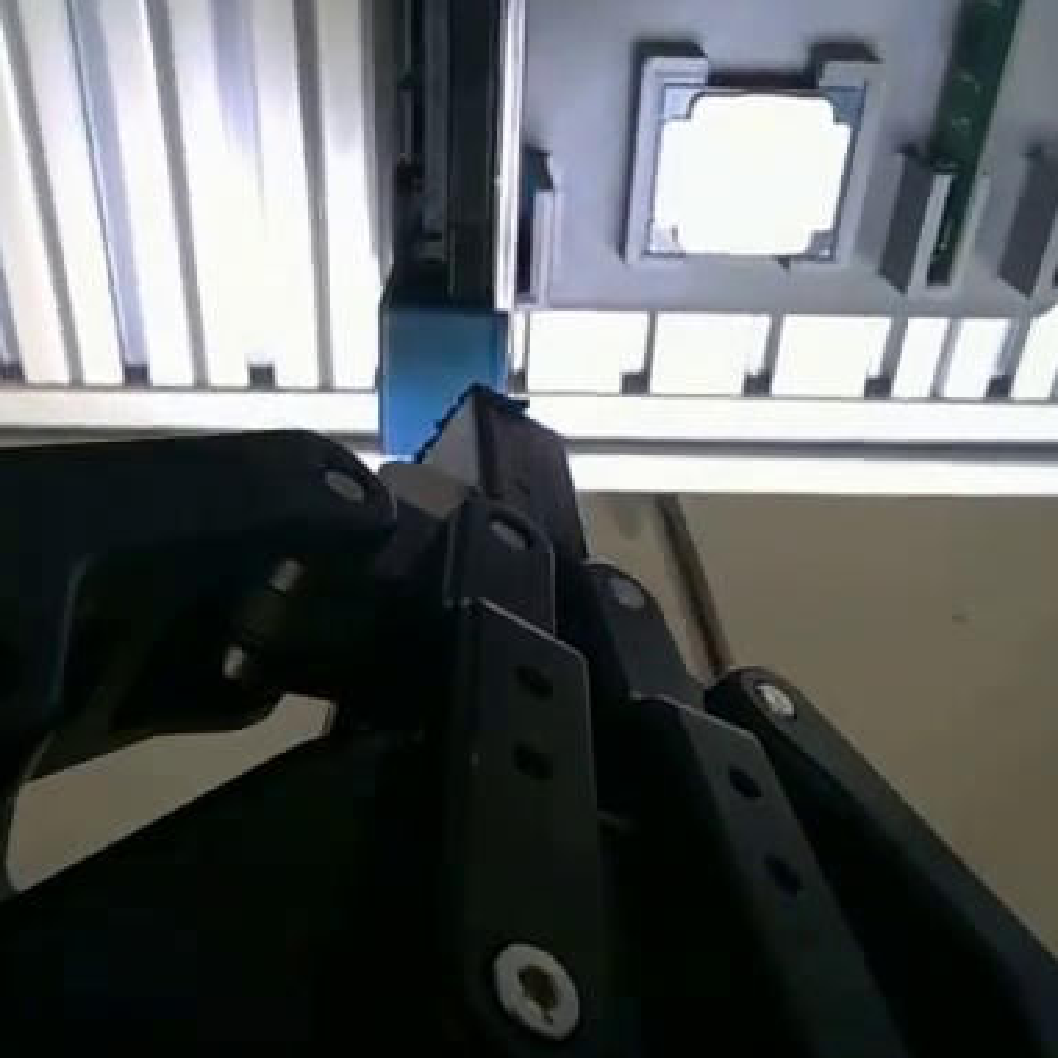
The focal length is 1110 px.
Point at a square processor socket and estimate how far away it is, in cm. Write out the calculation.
Location: (745, 173)
Opposite edges: (635, 159), (866, 163)
Size in pixels = sqrt((866 - 635)**2 + (163 - 159)**2) = 231 px
Physical size ~ 6.4 cm
Distance from the camera = focal length * physical size / size in pixels = 1110 * 6.4 / 231 = 30.8 cm
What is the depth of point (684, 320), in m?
0.340
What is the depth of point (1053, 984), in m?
0.090
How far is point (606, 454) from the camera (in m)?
0.367
